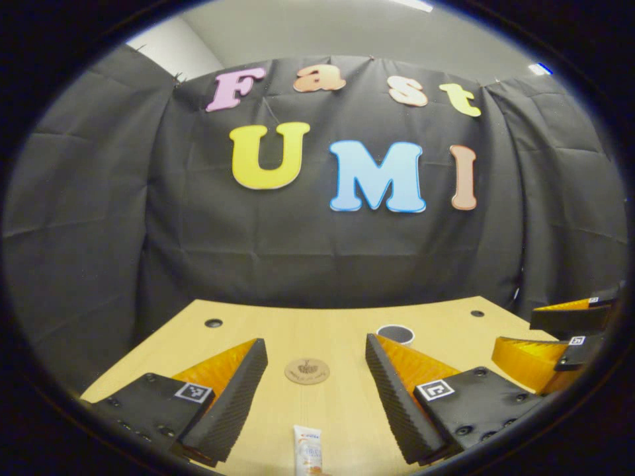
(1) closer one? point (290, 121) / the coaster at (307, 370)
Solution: the coaster at (307, 370)
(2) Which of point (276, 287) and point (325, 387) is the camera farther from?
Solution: Point (276, 287) is the more distant one.
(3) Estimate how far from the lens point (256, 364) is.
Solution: 104 mm, roughly.
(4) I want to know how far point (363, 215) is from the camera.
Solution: Point (363, 215) sits about 734 mm away.
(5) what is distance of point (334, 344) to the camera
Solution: Point (334, 344) sits about 457 mm away.
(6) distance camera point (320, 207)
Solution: Estimated at 744 mm.
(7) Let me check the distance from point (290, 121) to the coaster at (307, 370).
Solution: That's roughly 891 mm.
